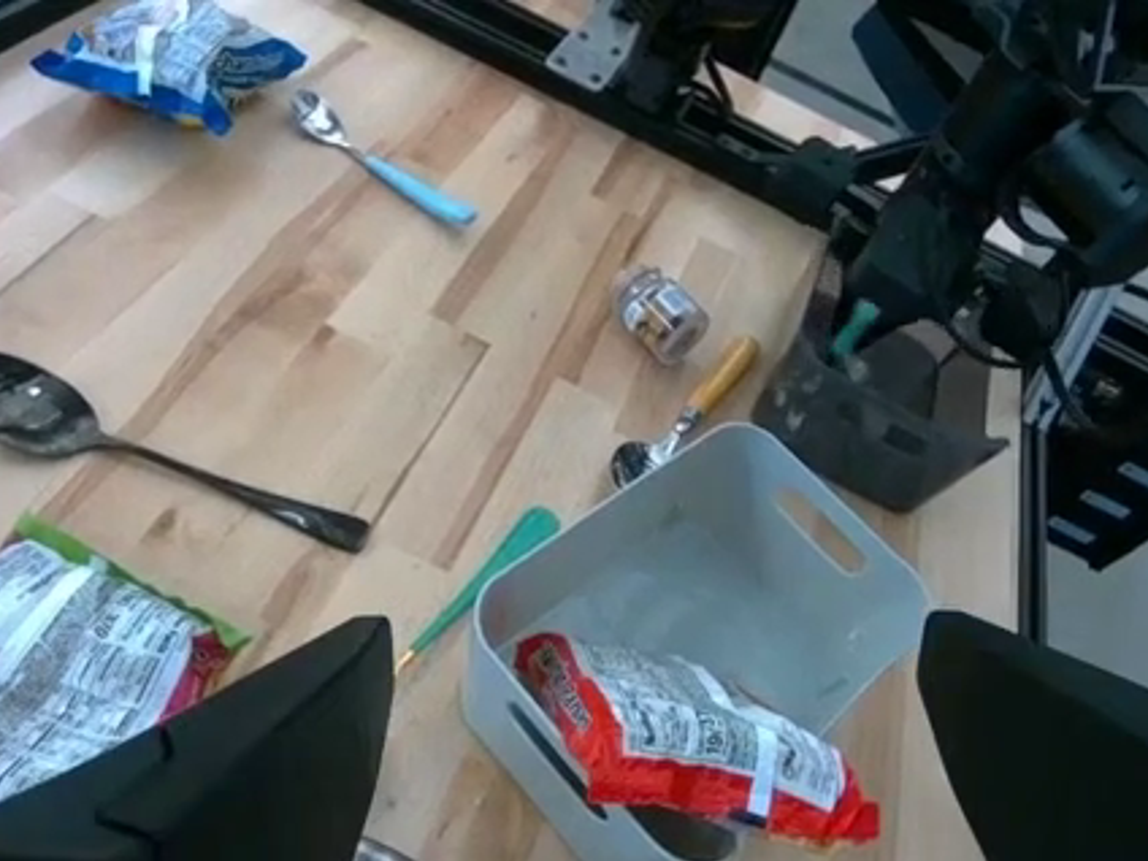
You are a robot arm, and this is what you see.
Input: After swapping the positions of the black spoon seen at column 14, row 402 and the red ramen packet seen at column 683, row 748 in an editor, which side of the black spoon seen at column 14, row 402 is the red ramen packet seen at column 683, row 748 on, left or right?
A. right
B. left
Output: B
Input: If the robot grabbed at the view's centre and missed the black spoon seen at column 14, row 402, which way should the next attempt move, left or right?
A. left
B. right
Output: A
